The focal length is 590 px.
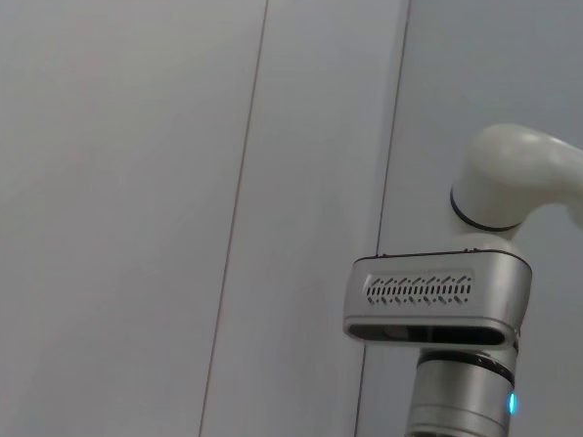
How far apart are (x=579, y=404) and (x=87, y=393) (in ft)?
1.90

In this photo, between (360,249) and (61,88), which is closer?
(61,88)

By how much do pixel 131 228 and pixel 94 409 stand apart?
168mm

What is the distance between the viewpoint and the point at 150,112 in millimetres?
575

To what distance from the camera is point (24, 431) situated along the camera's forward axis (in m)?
0.49

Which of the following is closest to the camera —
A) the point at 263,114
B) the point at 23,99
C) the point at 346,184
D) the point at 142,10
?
the point at 23,99

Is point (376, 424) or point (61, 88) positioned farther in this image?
point (376, 424)

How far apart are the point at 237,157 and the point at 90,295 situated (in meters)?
0.22

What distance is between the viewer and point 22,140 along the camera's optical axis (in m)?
0.48

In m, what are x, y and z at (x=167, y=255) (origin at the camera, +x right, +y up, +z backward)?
(-0.125, -0.038, -0.600)

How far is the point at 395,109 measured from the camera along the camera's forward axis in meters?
0.94

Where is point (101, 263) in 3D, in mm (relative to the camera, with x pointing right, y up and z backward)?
(-172, -41, -541)

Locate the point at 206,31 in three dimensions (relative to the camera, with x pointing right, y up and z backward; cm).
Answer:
(-8.8, 19.4, -62.2)

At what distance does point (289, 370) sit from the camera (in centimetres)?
77.1

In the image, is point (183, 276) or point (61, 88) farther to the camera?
point (183, 276)

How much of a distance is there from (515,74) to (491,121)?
7.3cm

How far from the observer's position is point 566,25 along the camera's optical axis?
32.69 inches

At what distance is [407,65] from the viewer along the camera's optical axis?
3.114ft

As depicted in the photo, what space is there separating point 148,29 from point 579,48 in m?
0.58

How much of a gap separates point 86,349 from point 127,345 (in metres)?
0.04

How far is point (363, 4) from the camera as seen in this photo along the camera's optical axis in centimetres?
86.6

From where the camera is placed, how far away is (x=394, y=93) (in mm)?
944

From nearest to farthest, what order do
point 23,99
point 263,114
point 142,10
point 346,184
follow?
point 23,99, point 142,10, point 263,114, point 346,184
